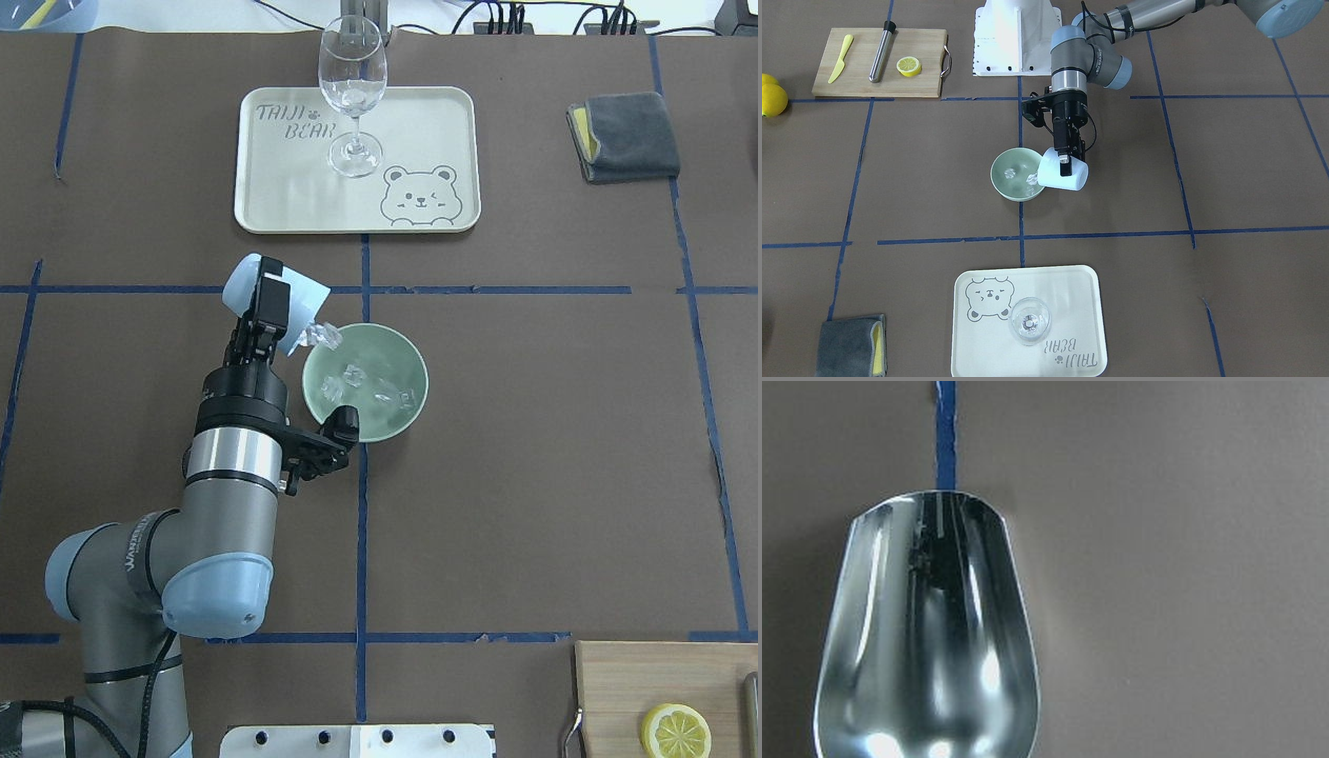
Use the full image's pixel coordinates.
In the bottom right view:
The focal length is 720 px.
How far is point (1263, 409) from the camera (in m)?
0.361
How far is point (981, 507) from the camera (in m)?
0.346
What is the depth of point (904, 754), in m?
0.327
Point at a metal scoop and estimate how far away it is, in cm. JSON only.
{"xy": [926, 665], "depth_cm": 33.0}
